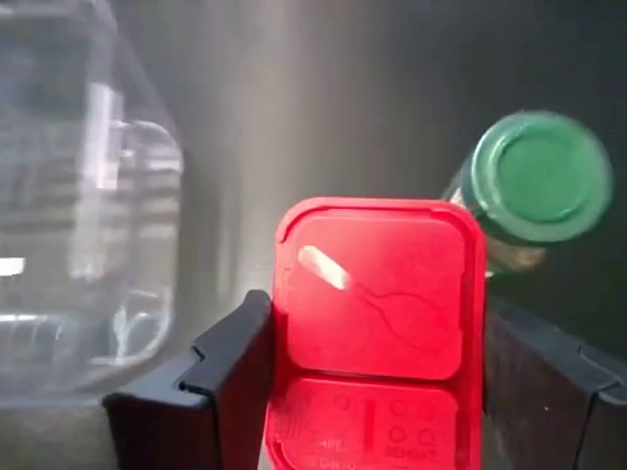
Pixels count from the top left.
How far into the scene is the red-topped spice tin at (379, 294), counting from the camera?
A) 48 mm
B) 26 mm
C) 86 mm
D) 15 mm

C

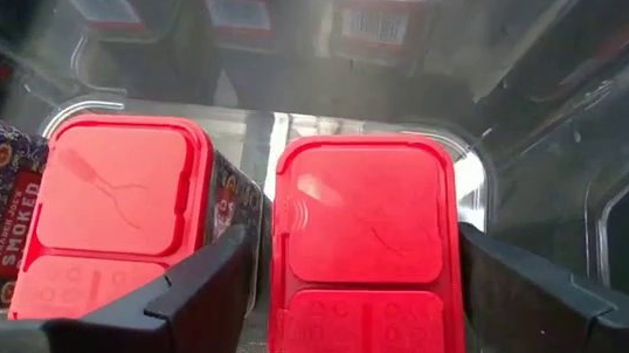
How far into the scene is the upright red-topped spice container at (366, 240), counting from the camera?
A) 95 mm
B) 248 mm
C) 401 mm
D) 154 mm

A

